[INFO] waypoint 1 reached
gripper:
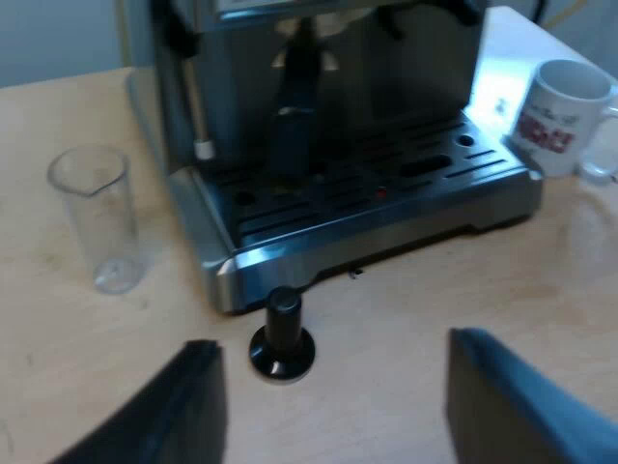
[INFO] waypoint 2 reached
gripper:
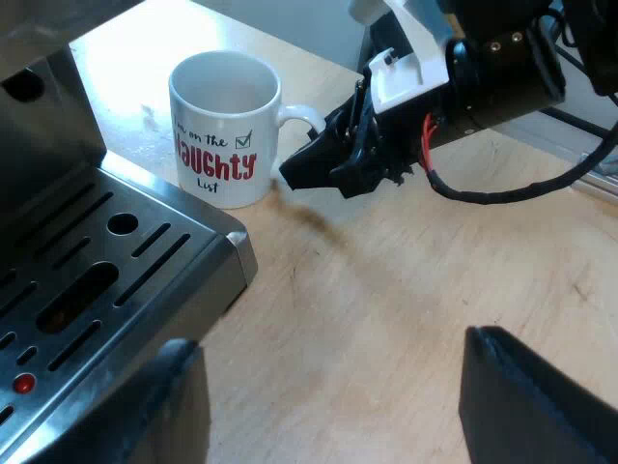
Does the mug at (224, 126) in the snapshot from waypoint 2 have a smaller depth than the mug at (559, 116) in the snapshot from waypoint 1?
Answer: yes
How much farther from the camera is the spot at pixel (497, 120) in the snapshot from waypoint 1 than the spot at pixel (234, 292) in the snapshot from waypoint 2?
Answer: 28.9 centimeters
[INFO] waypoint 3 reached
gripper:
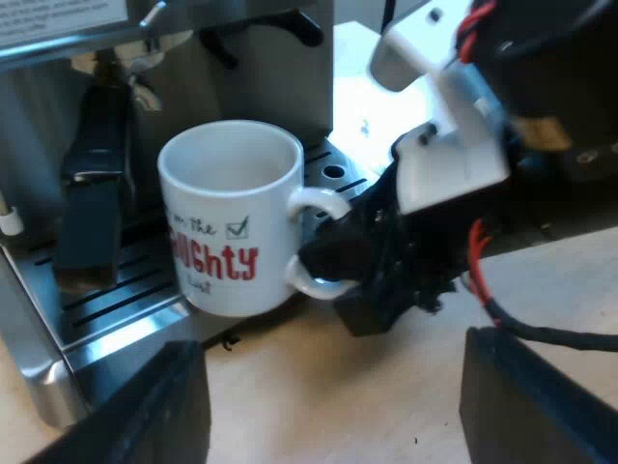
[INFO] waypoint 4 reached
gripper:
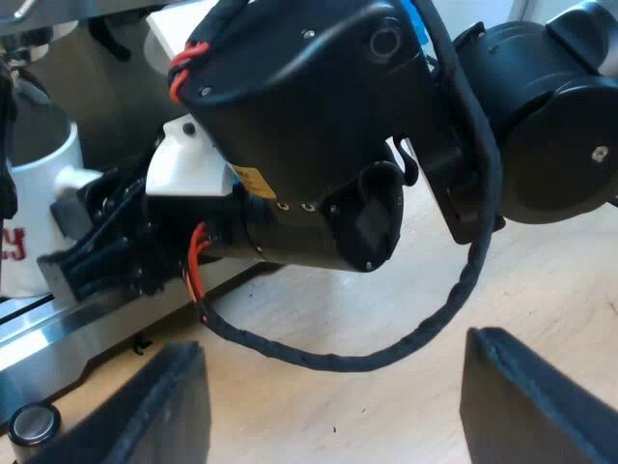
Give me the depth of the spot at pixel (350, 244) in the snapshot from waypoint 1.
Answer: 46.9 centimeters
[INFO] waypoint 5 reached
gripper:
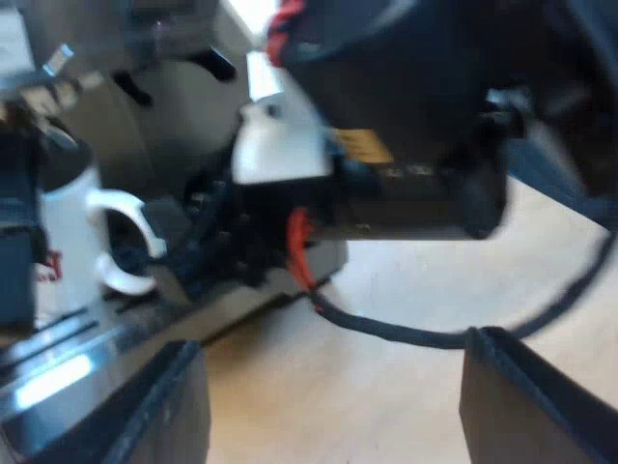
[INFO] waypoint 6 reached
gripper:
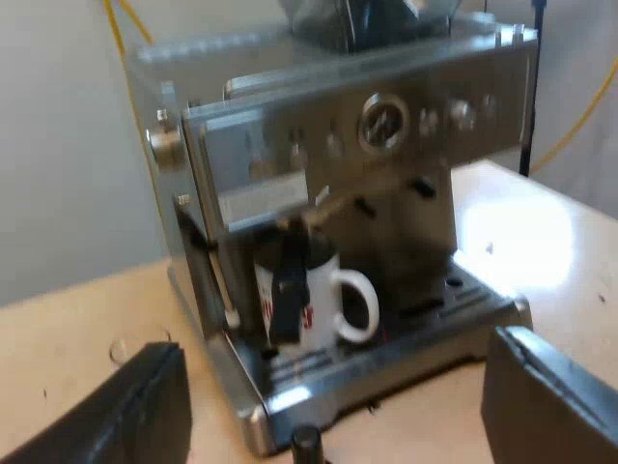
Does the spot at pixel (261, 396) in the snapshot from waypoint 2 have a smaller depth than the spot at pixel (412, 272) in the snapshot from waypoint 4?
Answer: yes
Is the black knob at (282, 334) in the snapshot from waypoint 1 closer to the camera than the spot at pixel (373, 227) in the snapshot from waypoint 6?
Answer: yes
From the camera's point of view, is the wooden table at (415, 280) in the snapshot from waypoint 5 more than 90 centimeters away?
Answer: no
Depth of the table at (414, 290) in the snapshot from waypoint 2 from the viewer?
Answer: 44.2 centimeters
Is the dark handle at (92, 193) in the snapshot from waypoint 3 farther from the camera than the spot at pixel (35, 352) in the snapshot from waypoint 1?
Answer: no
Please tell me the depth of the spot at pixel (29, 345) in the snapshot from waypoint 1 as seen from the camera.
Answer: 43.6 centimeters
